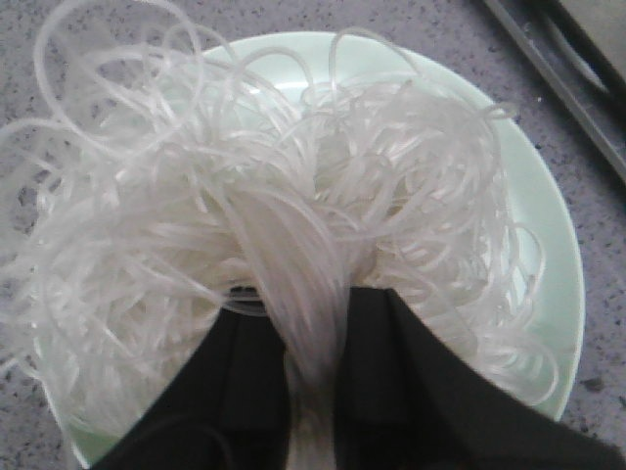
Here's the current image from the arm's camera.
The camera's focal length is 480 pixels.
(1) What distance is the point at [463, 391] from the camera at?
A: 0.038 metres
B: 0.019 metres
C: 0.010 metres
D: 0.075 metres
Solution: D
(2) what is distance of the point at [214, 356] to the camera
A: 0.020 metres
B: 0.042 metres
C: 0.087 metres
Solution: C
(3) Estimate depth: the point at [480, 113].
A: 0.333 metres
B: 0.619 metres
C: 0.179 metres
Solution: C
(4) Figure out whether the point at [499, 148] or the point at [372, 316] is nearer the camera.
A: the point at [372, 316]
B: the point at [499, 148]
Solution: A
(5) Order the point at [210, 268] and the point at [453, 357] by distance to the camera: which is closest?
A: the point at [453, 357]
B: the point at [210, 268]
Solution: A
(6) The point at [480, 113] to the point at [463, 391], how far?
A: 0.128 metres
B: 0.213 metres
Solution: A
